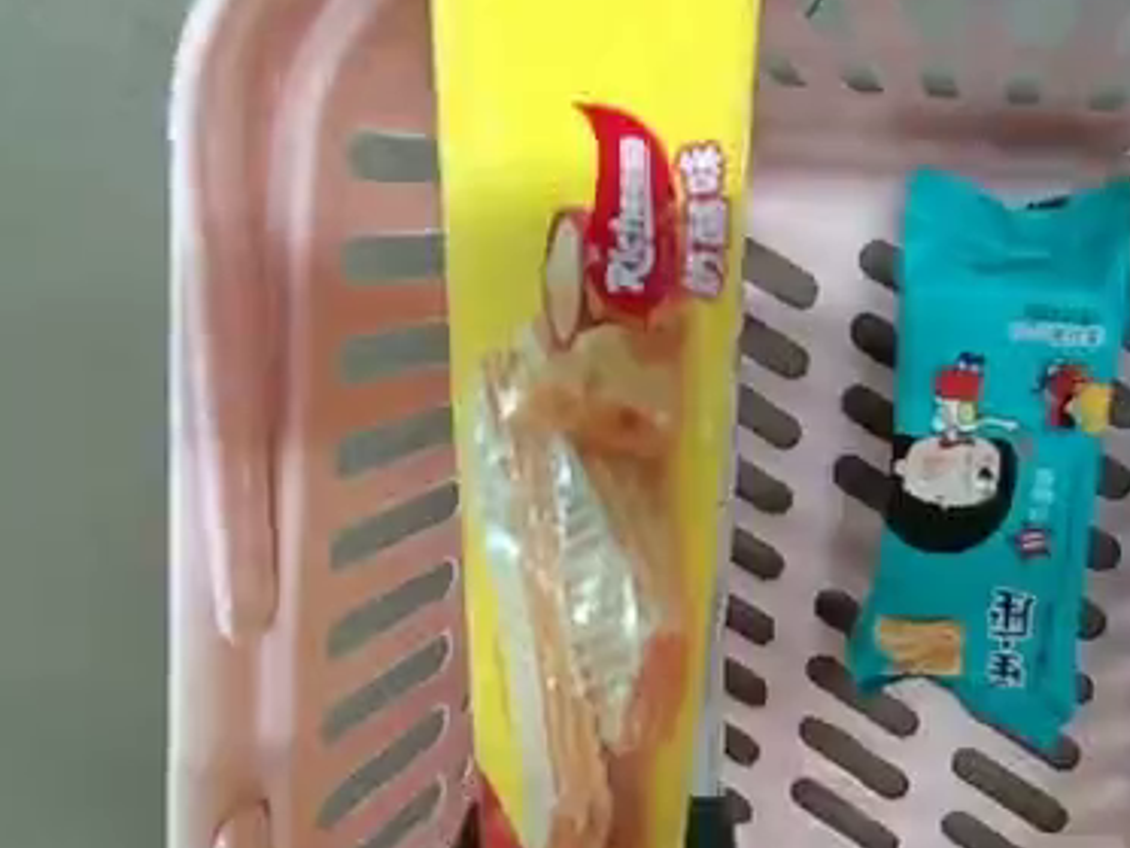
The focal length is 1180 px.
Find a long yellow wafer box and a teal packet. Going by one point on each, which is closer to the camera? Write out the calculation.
Long yellow wafer box: pixel (590, 50), depth ~ 11.3 cm
Teal packet: pixel (1016, 293), depth ~ 25.4 cm
Depths: 11.3 < 25.4
Answer: long yellow wafer box
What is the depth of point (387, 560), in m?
0.22
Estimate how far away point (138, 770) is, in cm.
38.4
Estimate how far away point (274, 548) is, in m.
0.19
